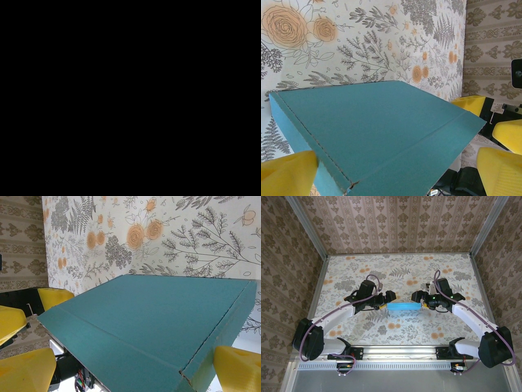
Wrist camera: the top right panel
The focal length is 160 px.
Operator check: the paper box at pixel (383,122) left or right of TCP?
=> left
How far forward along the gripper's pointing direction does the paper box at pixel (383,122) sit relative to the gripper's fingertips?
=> 5.0 centimeters
